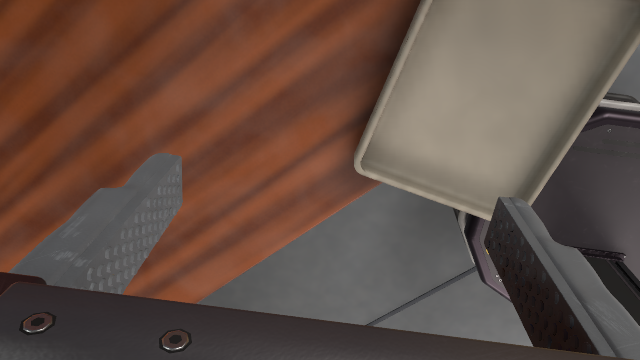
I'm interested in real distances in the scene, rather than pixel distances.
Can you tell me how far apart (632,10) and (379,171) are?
0.646ft

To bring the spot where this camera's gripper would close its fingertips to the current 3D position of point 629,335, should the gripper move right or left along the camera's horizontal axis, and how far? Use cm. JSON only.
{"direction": "right", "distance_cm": 6.2}

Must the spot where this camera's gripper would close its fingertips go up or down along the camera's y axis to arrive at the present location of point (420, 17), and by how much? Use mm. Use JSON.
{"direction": "up", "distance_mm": 112}

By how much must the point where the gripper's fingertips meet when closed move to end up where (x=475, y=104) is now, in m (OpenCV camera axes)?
(0.107, -0.062, 0.169)

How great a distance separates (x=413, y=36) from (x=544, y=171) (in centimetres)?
14.3

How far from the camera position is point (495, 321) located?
4.748 feet

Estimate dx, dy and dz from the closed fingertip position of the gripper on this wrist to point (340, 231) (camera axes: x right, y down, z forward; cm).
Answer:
(5.4, 14.3, 117.3)

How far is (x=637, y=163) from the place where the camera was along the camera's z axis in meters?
0.915

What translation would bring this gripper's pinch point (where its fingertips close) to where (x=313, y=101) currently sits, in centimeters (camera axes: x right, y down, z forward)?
(-1.1, -6.6, 18.1)

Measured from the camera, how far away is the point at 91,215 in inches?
4.65

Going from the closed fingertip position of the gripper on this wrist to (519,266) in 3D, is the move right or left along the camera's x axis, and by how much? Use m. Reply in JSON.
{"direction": "right", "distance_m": 0.053}

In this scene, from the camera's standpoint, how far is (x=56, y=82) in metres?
0.351

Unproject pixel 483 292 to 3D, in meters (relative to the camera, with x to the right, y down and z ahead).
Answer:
(0.501, 0.345, 1.400)

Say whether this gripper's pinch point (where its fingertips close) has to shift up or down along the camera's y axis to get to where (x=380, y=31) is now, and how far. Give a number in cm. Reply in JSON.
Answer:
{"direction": "up", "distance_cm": 11.1}

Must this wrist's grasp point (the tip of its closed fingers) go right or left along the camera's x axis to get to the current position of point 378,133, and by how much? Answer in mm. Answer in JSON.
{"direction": "right", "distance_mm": 39}

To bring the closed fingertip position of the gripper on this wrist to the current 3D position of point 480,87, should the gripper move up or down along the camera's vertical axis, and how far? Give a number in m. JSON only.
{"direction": "up", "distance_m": 0.073}

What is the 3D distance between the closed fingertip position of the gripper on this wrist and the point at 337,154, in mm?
201

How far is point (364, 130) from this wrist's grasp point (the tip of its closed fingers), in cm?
19.0

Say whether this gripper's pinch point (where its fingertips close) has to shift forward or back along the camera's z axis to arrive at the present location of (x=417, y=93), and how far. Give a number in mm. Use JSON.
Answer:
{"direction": "forward", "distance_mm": 169}

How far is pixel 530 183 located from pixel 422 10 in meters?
0.159
